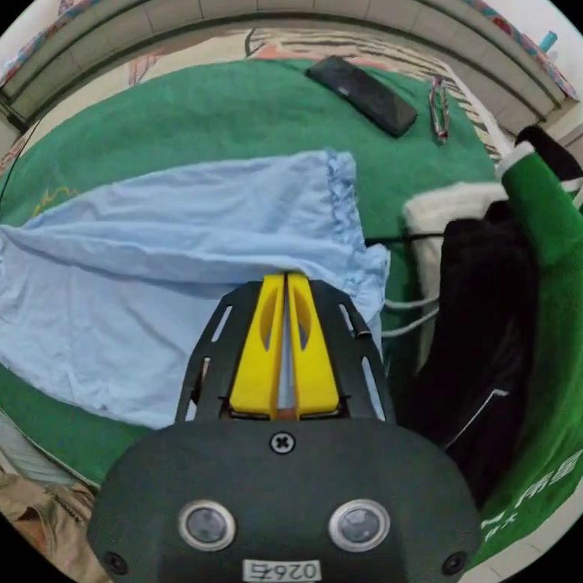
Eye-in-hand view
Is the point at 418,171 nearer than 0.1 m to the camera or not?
no

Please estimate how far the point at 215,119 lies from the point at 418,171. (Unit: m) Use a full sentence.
The 3D distance between the point at 215,119 and the point at 418,171 comes to 0.337 m.

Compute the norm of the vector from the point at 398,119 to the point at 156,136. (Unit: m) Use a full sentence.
From the point at 398,119 to the point at 156,136 it is 0.415 m.

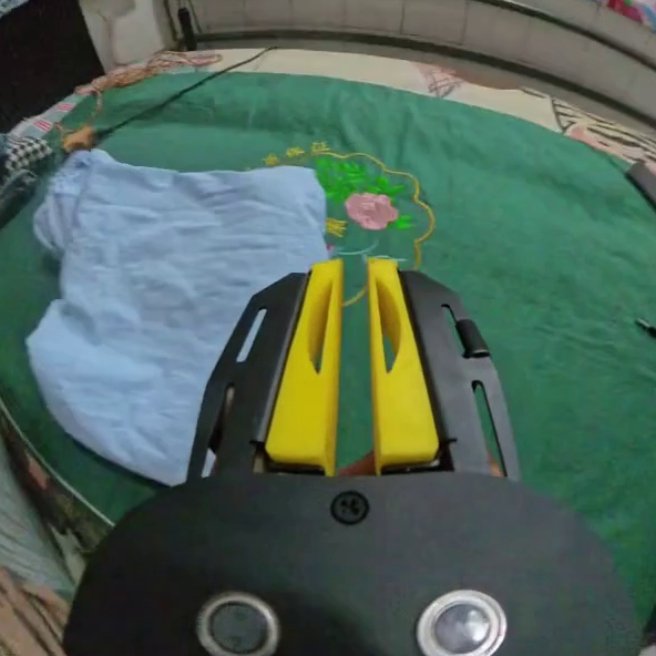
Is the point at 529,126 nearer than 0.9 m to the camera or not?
yes

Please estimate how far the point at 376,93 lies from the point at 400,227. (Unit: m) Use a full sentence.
The 3D distance between the point at 376,93 and the point at 400,227 comes to 0.380 m.

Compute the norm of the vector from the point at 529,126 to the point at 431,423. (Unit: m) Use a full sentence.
From the point at 529,126 to the point at 431,423 it is 0.700 m.

